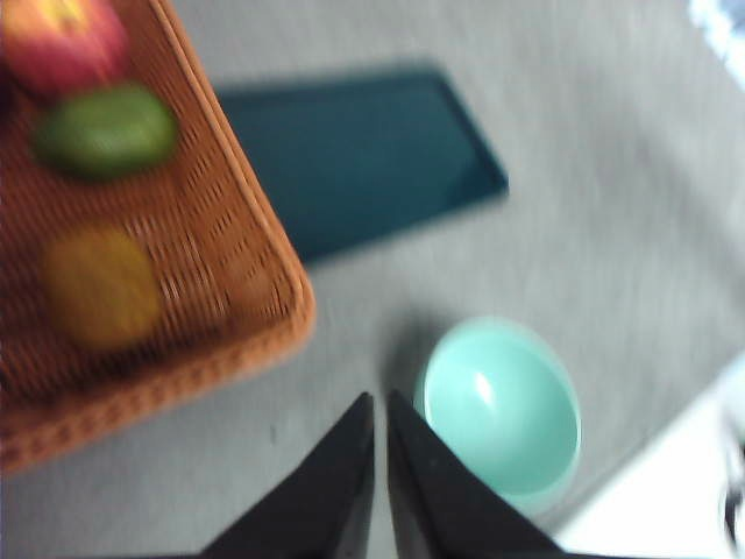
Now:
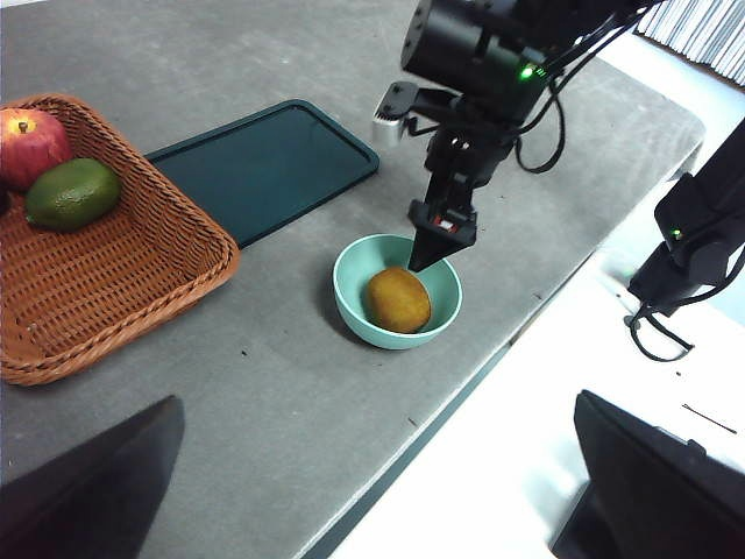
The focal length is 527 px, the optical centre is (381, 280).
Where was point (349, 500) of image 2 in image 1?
out of view
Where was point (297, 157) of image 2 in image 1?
[409, 145]
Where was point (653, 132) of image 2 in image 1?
out of view
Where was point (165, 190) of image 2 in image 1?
[237, 176]
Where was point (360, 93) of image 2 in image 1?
[505, 71]
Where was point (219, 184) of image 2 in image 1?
[303, 157]
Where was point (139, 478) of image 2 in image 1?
on the gripper
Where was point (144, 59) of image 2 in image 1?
out of view
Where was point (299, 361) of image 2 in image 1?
hidden
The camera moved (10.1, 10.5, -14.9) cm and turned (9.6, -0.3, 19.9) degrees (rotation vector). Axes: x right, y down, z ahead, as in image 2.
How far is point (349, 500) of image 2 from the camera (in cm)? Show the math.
Same point in image 1: out of view, so can't triangulate
Estimated depth ≈ 40.5 cm
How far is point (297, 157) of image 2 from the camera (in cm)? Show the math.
Same point in image 1: (409, 145)
Lens distortion: small
With the camera's turn undone = (409, 145) rotated by (-9.6, 0.3, -19.9) degrees = (380, 232)
Parallax in x = 380 - 297 = 83 px
Pixels from centre = 380 - 381 = -1 px
Depth = (focal length · move right - pixels from centre · move ahead) / parallax = (527 · 10.1 - (-1) · (-14.9)) / 83 = (5322.7 - 14.9) / 83 = 5307.8 / 83 = 63.9 cm
